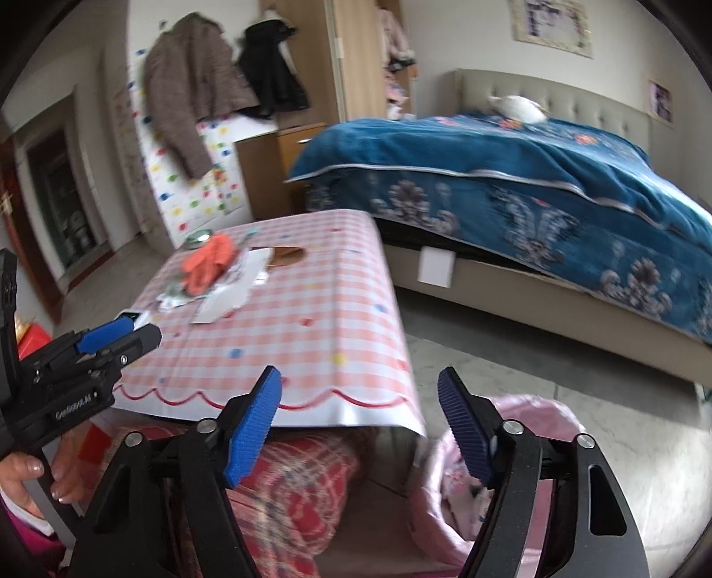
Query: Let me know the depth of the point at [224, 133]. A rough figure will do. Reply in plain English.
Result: Around 1.34 m.
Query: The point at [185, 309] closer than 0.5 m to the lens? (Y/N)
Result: Y.
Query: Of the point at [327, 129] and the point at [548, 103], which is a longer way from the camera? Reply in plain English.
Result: The point at [548, 103] is more distant.
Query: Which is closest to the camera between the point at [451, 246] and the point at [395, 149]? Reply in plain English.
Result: The point at [395, 149] is nearer the lens.
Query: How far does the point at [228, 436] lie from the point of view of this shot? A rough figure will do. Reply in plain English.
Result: I'd say 0.07 m.
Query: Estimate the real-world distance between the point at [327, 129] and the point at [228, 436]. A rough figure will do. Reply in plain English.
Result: Somewhere around 0.73 m.
